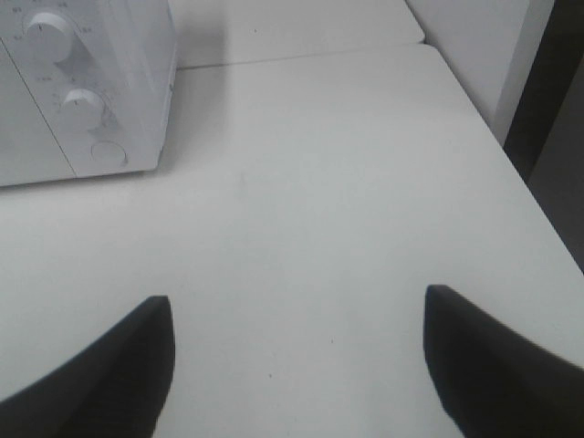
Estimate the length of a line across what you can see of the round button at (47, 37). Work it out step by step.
Real size: about 3.7 cm
Opposite edges: (32, 47), (69, 24)
Size in pixels = sqrt((69 - 32)^2 + (47 - 24)^2) = 44 px
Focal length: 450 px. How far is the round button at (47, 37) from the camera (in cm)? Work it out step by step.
Distance = focal length * real size / size in pixels = 450 * 3.7 / 44 = 37.8 cm
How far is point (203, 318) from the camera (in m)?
0.417
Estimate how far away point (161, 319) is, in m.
0.106
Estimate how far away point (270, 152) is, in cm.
57.2
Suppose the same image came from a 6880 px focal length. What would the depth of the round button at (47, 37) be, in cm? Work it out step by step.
Distance = focal length * real size / size in pixels = 6880 * 3.7 / 44 = 578.5 cm
